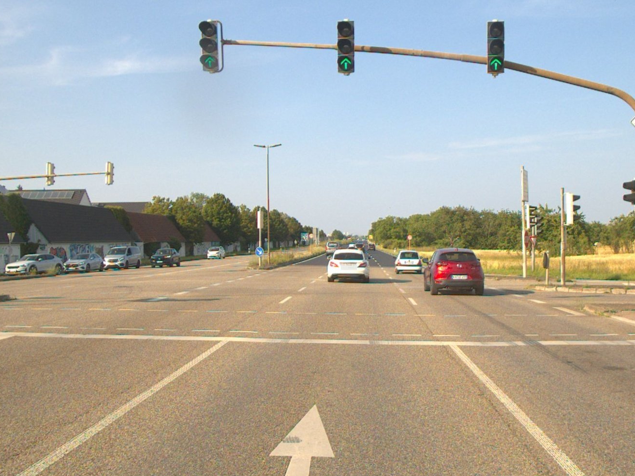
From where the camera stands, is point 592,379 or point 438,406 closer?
point 438,406

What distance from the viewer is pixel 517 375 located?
9909 millimetres

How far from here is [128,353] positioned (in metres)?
11.5

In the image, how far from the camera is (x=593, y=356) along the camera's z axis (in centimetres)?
1154

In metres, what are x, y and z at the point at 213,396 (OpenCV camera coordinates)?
(-1.11, 1.61, 8.33)

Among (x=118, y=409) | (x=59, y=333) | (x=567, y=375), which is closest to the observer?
(x=118, y=409)

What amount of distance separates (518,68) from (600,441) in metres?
13.0

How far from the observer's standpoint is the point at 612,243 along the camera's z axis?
243 ft

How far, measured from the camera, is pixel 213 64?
62.2 ft

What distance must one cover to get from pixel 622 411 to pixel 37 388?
624 centimetres

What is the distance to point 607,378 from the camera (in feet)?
31.6

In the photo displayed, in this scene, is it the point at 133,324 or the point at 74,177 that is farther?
the point at 74,177

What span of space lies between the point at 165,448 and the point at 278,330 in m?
9.00

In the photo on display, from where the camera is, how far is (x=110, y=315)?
708 inches

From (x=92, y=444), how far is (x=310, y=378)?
3710mm

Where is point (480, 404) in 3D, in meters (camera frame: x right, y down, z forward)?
(1.68, 1.63, 7.96)

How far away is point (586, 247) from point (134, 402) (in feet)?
230

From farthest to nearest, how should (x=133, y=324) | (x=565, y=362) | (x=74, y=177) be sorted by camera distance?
(x=74, y=177), (x=133, y=324), (x=565, y=362)

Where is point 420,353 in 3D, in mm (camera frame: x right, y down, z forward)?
(1610, 1709, 12059)

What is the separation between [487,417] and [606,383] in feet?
8.35

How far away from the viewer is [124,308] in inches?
799

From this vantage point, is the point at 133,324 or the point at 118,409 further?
the point at 133,324

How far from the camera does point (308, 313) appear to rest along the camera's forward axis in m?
19.3
